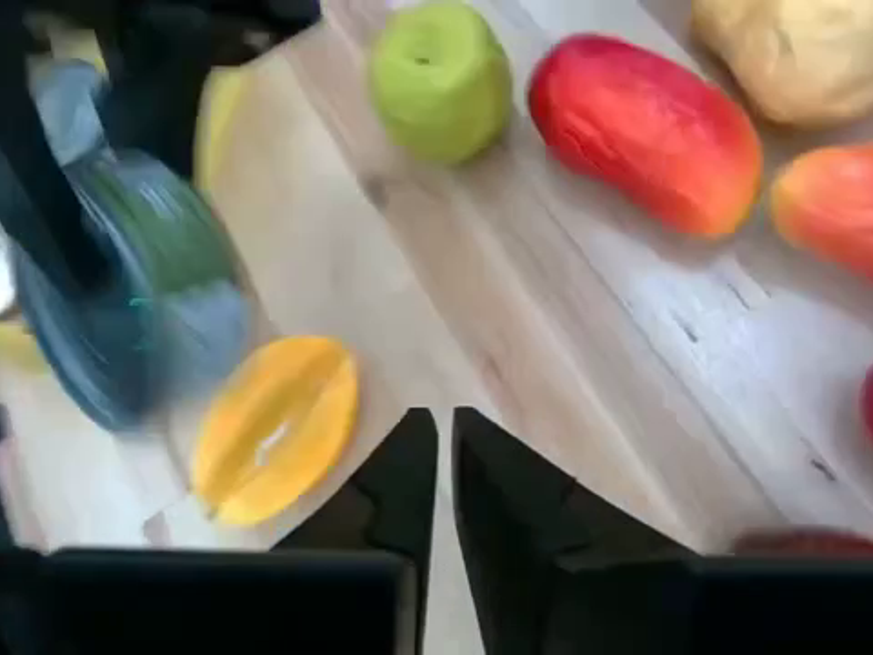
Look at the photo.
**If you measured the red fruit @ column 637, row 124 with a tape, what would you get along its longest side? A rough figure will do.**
11 cm

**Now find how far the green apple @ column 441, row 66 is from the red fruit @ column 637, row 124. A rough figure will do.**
9 cm

